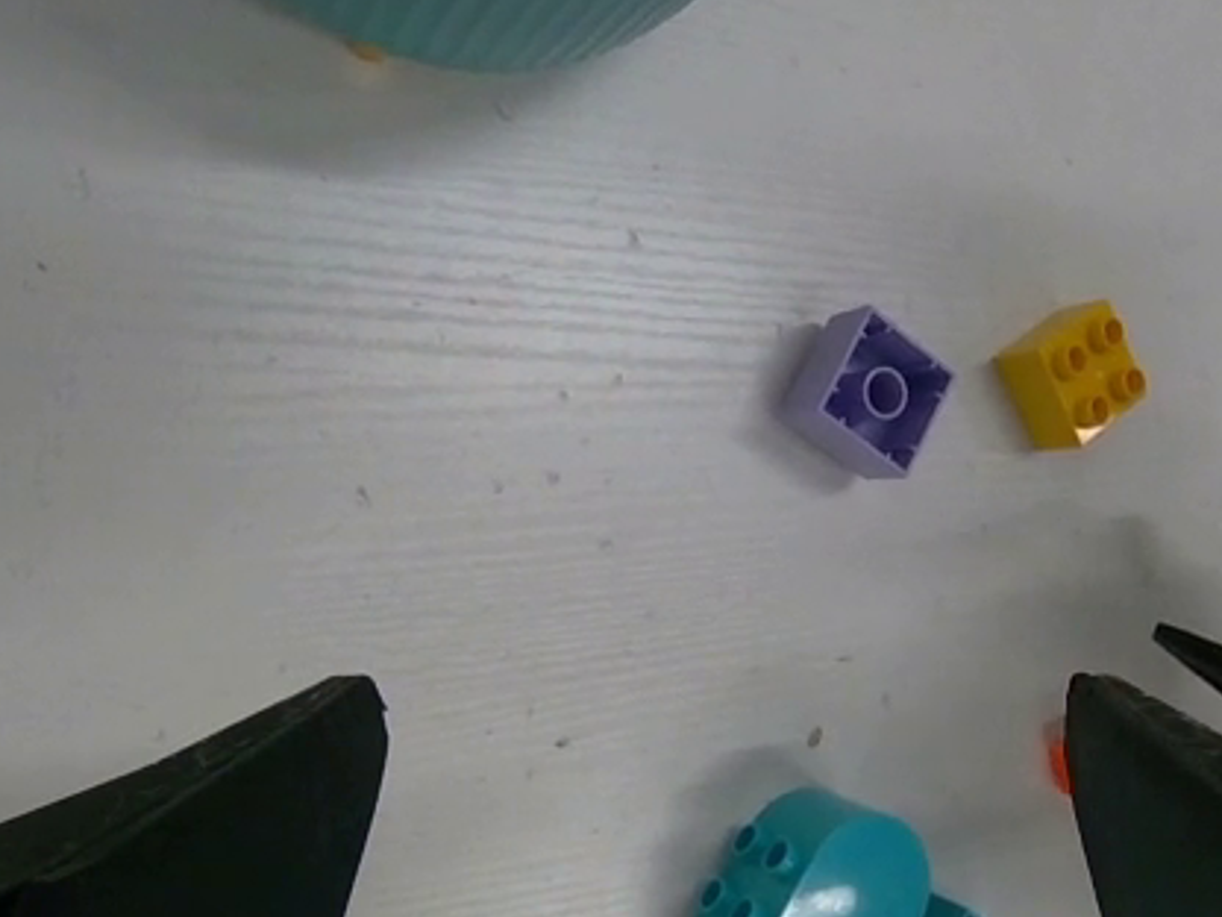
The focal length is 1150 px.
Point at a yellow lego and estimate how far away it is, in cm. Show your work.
Location: (1076, 380)
Edges: (1014, 405), (1128, 350)
Span in the image = √((1128 - 1014)² + (405 - 350)²) = 127 px
Physical span ≈ 3.6 cm
Distance = focal length × physical span / span in the image = 1150 × 3.6 / 127 = 32.6 cm
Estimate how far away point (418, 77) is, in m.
0.255
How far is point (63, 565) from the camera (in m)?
0.226
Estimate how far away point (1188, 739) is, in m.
0.114
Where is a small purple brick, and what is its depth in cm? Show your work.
Location: (865, 395)
Edges: (833, 457), (901, 333)
Span in the image = √((901 - 833)² + (457 - 333)²) = 141 px
Physical span ≈ 3.6 cm
Distance = focal length × physical span / span in the image = 1150 × 3.6 / 141 = 29.4 cm
